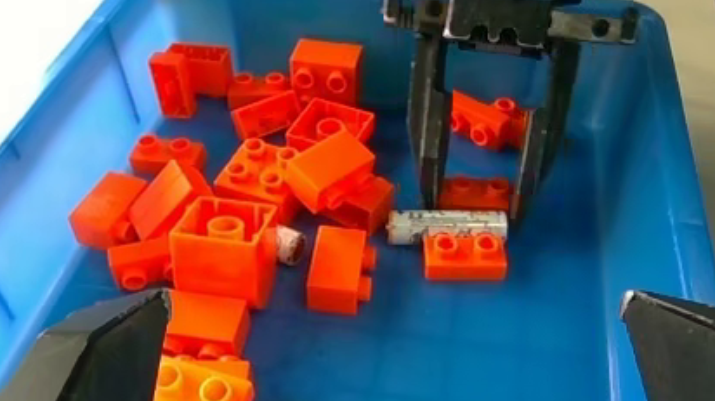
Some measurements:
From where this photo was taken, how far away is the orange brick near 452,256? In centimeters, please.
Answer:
24.8 cm
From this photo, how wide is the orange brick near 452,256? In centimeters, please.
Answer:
1.7 cm
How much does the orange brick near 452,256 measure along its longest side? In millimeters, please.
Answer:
30 mm
